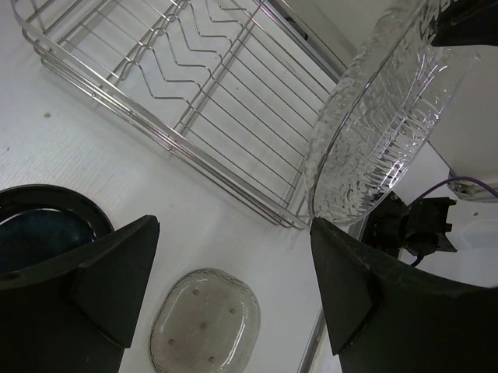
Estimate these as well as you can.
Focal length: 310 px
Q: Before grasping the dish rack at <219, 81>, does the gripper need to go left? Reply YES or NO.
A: YES
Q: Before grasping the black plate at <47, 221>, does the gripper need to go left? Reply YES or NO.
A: YES
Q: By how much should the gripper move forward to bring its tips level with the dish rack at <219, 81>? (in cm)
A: 34.8 cm
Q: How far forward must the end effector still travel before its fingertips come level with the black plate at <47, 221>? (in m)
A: 0.093 m
